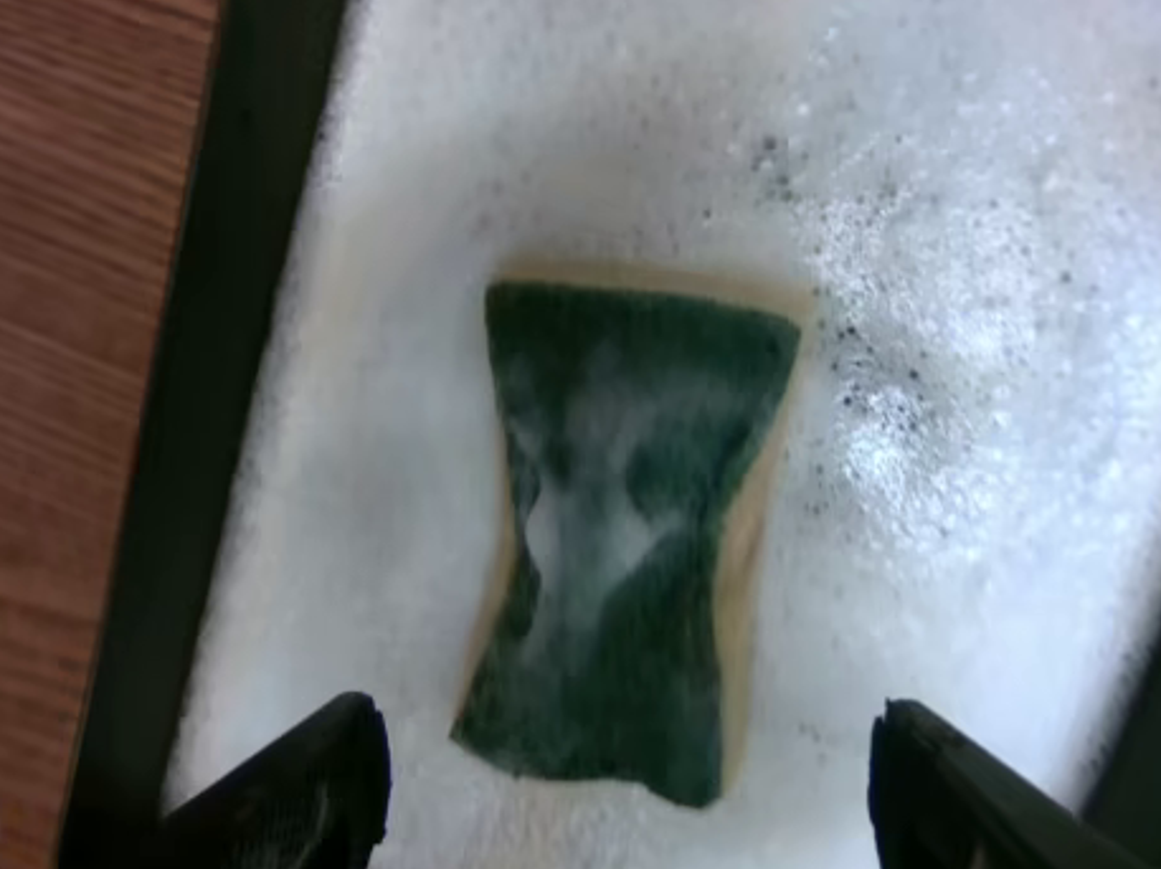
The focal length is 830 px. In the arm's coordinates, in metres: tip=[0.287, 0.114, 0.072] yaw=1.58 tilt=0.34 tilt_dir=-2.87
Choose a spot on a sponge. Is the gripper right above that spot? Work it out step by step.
Sponge: pixel (627, 535)
Going straight down, the gripper lands at: (648, 613)
Offset right in the image ≈ -0.004 m
Offset up in the image ≈ 0.014 m
Image right, in the arm's axes = (cos(yaw), sin(yaw)) = (cos(1.58), sin(1.58)) = (-0.009, 1.000)
Image up, in the arm's axes = (-sin(yaw), cos(yaw)) = (-1.000, -0.009)
Move = offset right × image right + offset up × image up = -0.004 × (-0.009, 1.000) + 0.014 × (-1.000, -0.009) = (-0.014, -0.004) m
Goal = tip + move = (0.287, 0.114) + (-0.014, -0.004) = (0.273, 0.110) m
Distance to move = √((-0.014)² + (-0.004)²) = 0.015 m
Lined up (within 0.02 m)? 0.015 < 0.02, so yes
